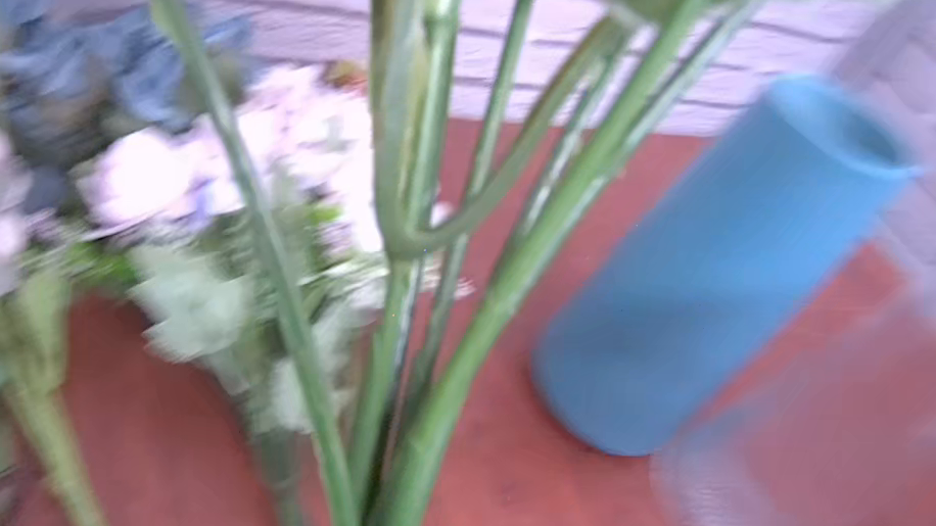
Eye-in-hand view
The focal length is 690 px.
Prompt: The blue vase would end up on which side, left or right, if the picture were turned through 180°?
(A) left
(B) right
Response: (A)

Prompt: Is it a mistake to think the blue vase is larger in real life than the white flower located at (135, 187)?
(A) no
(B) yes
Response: (A)

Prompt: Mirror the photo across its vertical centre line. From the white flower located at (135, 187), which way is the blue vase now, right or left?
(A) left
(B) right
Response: (A)

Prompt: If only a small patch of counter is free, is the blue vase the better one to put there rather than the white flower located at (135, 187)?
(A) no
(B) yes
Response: (A)

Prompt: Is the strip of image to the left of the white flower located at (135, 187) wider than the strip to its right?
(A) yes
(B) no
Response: (B)

